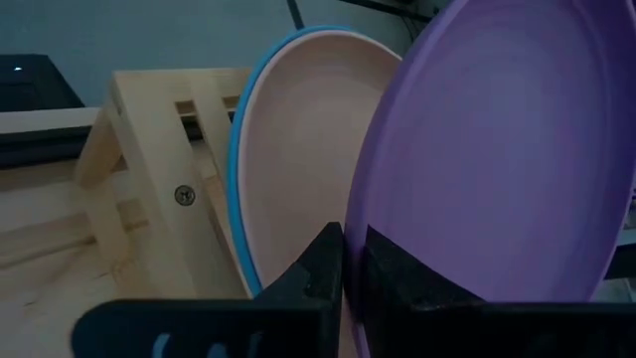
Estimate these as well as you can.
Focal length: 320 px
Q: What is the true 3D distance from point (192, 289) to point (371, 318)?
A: 8.2 centimetres.
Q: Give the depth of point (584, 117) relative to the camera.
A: 16.0 centimetres.
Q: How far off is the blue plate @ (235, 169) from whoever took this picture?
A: 11.4 centimetres.
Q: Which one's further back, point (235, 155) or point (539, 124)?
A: Point (539, 124).
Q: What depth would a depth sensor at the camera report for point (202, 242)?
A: 13.4 centimetres.
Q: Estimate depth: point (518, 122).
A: 13.9 centimetres.
